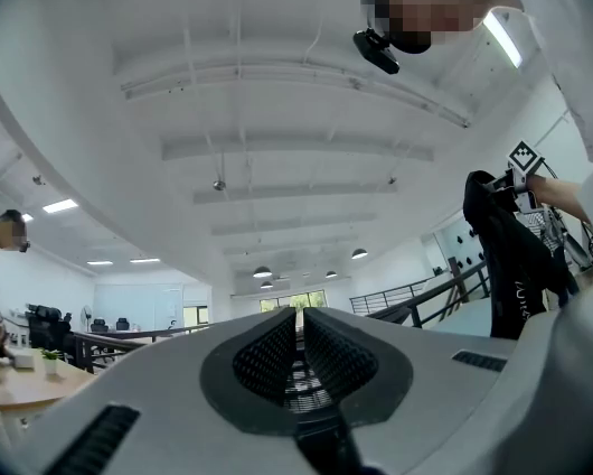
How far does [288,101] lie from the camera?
6.097 ft

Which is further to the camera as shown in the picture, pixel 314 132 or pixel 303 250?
pixel 303 250

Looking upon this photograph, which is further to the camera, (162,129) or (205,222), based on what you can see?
(205,222)

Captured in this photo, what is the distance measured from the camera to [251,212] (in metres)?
4.176

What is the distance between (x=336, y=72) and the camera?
1.352 m

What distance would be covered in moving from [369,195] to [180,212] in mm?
4640

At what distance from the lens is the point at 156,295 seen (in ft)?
15.012

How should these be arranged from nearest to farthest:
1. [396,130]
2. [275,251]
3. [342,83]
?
[342,83] → [396,130] → [275,251]

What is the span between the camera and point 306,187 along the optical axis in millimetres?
3767

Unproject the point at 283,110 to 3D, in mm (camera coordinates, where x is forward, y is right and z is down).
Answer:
(1976, -179, -1746)

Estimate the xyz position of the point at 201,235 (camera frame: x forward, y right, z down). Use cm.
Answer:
(425.0, -255.8, -2.4)

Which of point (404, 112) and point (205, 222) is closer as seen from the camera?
point (404, 112)

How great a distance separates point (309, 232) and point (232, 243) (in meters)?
2.549

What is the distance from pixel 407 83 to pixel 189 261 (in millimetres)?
5099

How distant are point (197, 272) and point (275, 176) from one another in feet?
10.004

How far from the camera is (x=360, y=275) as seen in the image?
23.844ft

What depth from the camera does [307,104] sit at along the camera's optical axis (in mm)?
1944

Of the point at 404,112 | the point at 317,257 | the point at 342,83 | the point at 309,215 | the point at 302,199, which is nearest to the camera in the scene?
the point at 342,83

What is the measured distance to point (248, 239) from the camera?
17.243ft

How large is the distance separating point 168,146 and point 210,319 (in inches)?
195.14

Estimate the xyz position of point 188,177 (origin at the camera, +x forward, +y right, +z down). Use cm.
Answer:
(274.6, -202.6, -110.1)

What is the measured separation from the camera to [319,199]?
4.187 m

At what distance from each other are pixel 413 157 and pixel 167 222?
204.36 inches
